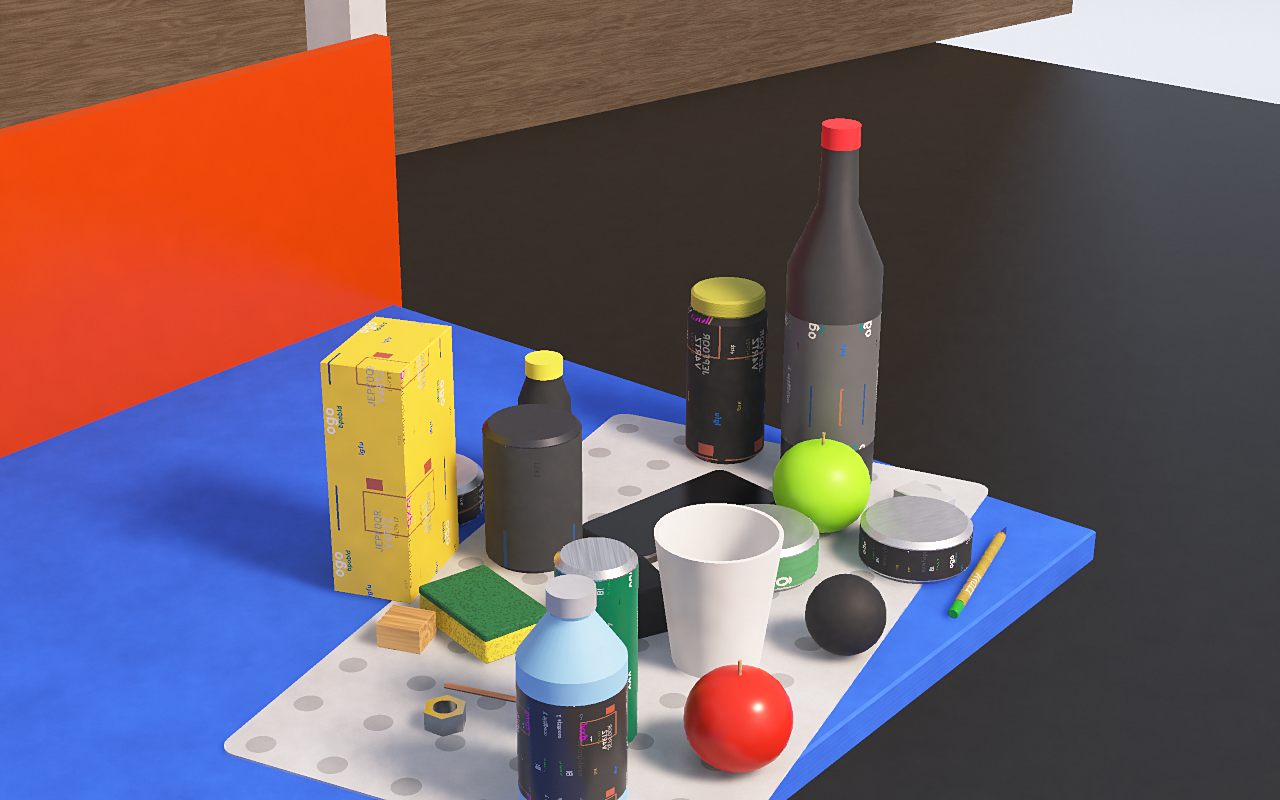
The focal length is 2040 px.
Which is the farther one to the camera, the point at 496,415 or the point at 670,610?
the point at 496,415

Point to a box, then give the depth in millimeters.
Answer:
(391, 457), 1445 millimeters

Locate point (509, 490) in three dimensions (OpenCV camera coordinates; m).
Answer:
(-0.096, 0.067, 1.504)

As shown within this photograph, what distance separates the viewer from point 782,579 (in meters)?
1.50

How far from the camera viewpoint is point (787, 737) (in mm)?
1279

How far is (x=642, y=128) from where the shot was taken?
18.230ft

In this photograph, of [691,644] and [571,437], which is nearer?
[691,644]

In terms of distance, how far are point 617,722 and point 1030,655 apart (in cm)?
191.0

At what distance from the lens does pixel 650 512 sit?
1.61 metres

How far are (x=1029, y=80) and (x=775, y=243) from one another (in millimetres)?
1683

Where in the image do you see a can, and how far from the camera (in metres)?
[915,539], 1.511 metres

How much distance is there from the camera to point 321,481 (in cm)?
167.9

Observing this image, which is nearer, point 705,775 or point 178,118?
point 705,775

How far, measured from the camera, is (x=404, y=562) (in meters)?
1.48

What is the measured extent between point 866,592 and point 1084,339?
113.32 inches

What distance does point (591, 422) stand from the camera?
1.79m

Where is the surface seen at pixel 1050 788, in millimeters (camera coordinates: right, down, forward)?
(545, 516, 2712)

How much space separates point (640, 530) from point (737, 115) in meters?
4.20

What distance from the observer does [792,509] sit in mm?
1555
